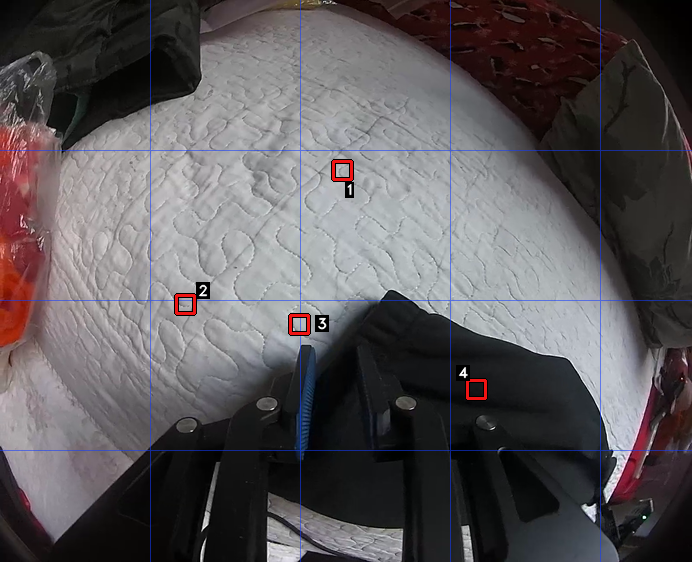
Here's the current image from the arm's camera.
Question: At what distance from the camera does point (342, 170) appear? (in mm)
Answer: approximately 170 mm

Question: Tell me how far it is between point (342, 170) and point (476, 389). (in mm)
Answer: approximately 171 mm

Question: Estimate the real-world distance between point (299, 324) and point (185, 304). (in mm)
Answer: approximately 66 mm

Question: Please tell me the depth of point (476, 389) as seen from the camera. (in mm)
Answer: approximately 144 mm

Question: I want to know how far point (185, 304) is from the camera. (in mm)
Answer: approximately 132 mm

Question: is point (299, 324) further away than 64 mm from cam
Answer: yes

